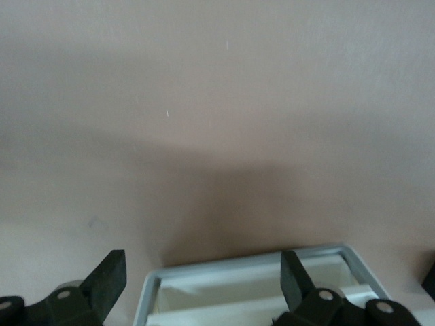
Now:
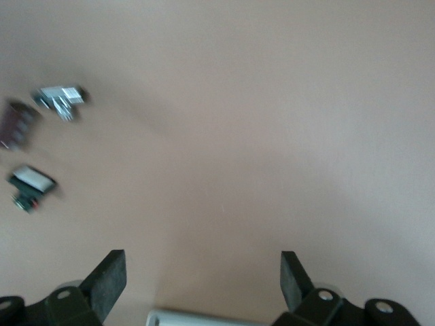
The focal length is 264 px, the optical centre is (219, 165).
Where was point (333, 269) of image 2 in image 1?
[356, 144]
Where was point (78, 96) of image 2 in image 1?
out of view
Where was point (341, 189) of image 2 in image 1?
[318, 15]
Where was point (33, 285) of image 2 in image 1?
[20, 283]
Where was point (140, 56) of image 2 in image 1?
out of view
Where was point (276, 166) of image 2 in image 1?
[208, 21]
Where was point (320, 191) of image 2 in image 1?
[288, 32]
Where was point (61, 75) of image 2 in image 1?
out of view
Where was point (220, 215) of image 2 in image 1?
[170, 124]
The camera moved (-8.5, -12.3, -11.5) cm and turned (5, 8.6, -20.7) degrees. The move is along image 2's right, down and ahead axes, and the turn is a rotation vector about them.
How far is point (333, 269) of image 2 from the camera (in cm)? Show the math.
Match in image 1: (356, 144)
Lens distortion: small
With the camera's turn undone = (356, 144) rotated by (-5, -8.6, 20.7) degrees = (305, 207)
Disparity in y = 207 - 269 = -62 px
Pixels from centre = 207 - 165 = 42 px
Depth = (focal length × move down - pixels from centre × move ahead) / disparity = (264 × (-12.3) - 42 × (-11.5)) / (-62) = (-3247.2 - (-483)) / (-62) = -2764.2 / (-62) = 44.6 cm
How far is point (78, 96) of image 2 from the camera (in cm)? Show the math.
Match in image 1: out of view, so can't triangulate
Depth ≈ 33.3 cm
